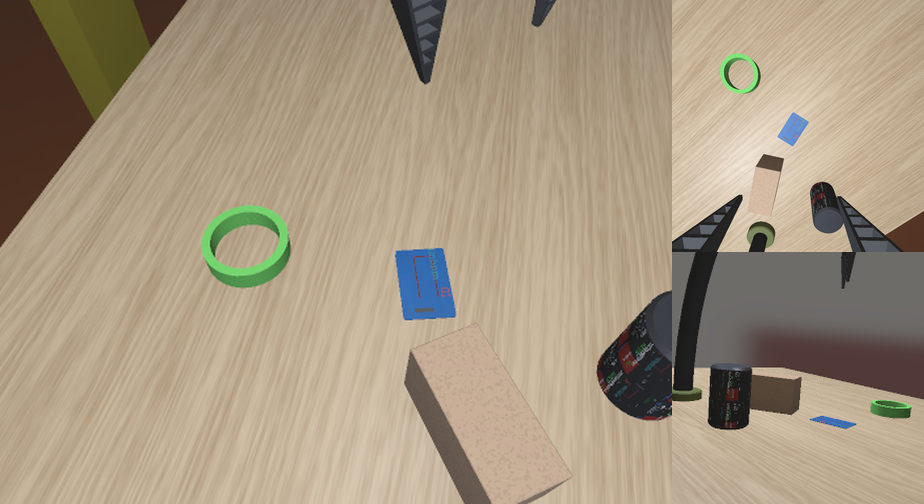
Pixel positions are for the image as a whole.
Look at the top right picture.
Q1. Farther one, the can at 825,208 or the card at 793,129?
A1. card

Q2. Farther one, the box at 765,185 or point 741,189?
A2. point 741,189

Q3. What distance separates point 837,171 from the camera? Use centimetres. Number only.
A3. 43.3

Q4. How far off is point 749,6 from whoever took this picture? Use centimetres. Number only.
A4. 34.8

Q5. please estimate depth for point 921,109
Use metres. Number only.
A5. 0.392

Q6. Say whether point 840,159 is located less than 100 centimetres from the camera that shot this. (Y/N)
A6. Y.

